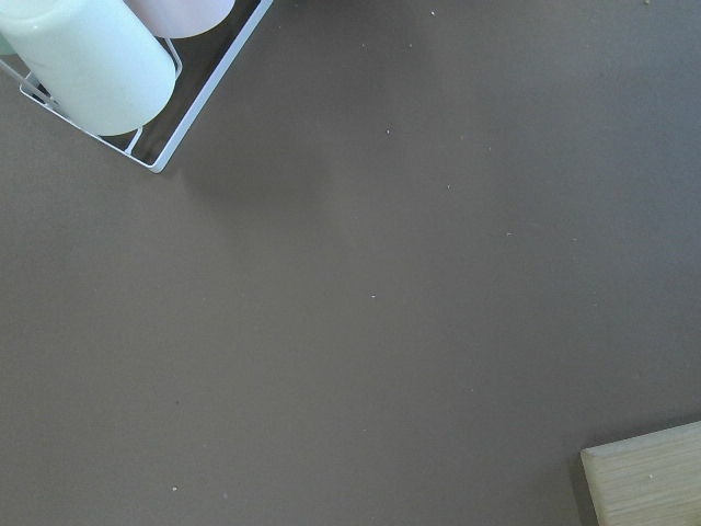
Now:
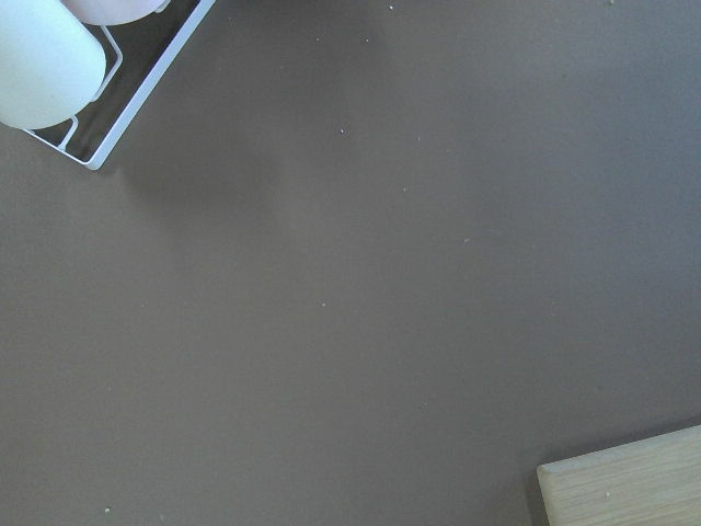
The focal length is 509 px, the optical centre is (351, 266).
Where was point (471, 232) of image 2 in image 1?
[514, 226]
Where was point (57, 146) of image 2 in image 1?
[123, 150]
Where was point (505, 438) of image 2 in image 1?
[549, 423]
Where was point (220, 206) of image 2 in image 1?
[275, 204]
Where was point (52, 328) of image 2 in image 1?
[121, 319]
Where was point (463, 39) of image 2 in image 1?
[503, 42]
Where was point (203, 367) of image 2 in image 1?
[261, 355]
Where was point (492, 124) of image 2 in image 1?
[532, 122]
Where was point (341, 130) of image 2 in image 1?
[387, 131]
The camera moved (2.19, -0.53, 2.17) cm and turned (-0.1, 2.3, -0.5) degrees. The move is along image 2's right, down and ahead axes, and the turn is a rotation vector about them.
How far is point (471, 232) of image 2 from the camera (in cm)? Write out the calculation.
In image 1: (514, 226)
Lens distortion: small
With the camera's turn undone = (514, 226) rotated by (0.1, -2.3, 0.5) degrees = (492, 227)
Disparity in x = 492 - 471 = 21 px
Pixels from centre = 492 - 351 = 141 px
Depth = (focal length × move right - pixels from centre × move ahead) / disparity = (509 × 2.19 - 141 × 2.17) / 21 = (1114.71 - 305.97) / 21 = 808.74 / 21 = 38.5 cm
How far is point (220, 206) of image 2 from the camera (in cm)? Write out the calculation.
In image 1: (275, 204)
Lens distortion: small
With the camera's turn undone = (275, 204) rotated by (0.1, -2.3, 0.5) degrees = (255, 202)
Disparity in x = 255 - 220 = 35 px
Pixels from centre = 255 - 351 = -96 px
Depth = (focal length × move right - pixels from centre × move ahead) / disparity = (509 × 2.19 - (-96) × 2.17) / 35 = (1114.71 - (-208.32)) / 35 = 1323.03 / 35 = 37.8 cm
